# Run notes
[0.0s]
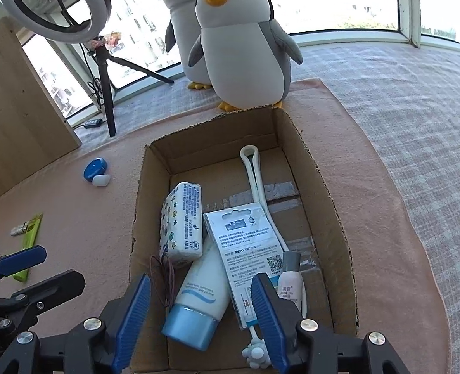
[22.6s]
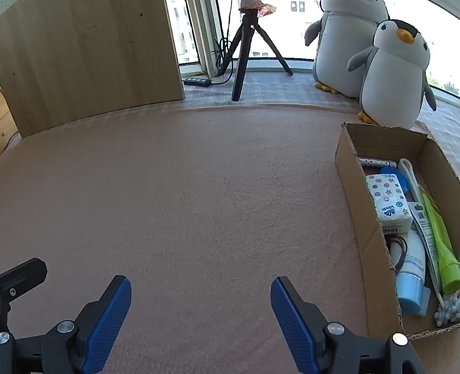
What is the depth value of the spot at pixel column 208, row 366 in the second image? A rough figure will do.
around 173 mm

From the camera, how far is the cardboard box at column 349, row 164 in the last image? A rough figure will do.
around 262 mm

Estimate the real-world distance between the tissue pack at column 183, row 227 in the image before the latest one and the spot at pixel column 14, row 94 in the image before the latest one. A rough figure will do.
around 556 mm

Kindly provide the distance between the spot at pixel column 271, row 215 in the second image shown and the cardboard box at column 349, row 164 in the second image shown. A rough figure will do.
around 115 mm

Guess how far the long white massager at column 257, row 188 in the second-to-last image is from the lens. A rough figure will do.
around 258 mm

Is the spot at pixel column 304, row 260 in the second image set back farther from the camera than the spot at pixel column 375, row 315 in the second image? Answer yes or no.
yes

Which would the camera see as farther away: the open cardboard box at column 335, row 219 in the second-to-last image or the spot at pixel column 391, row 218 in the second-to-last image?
the spot at pixel column 391, row 218 in the second-to-last image

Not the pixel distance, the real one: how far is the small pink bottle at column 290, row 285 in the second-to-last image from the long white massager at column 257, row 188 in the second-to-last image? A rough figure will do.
around 116 mm

